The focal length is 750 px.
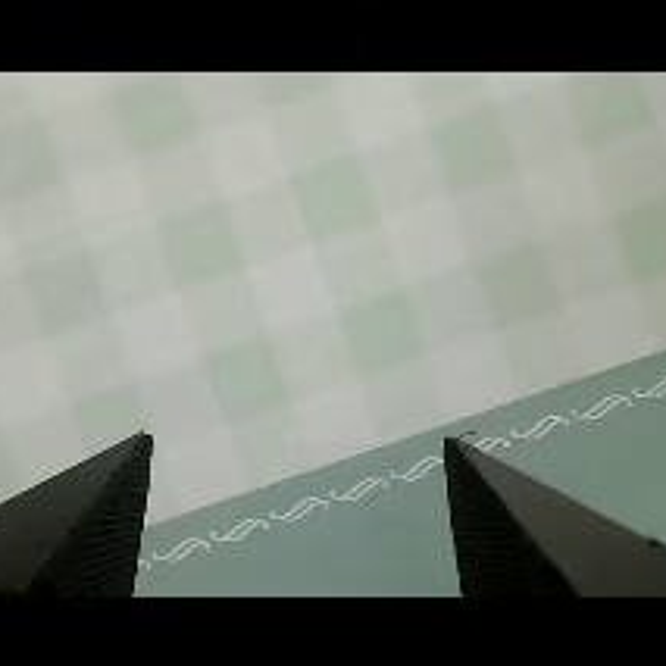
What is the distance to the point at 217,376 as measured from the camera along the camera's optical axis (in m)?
0.406

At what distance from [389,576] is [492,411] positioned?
0.348 feet

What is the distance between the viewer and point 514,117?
1.344 ft

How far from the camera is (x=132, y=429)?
1.330 feet

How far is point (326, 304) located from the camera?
0.408 metres

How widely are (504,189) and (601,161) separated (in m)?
0.054

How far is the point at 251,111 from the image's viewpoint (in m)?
0.407

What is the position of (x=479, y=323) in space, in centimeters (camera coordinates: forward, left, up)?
(40.9, -7.9, 0.5)

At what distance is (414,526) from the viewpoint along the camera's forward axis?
16.05 inches

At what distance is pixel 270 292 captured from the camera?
1.335ft

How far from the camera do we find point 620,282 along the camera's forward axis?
410 mm

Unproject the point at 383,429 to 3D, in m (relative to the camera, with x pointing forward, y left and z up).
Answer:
(0.408, -0.027, -0.053)

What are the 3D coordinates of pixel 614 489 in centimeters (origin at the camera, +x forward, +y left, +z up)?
(41.0, -15.2, -8.5)

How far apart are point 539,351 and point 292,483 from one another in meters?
0.151

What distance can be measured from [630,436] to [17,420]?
33.3 centimetres

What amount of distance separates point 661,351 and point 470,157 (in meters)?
0.147

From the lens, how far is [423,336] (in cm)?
40.8

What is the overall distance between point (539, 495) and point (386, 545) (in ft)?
1.061
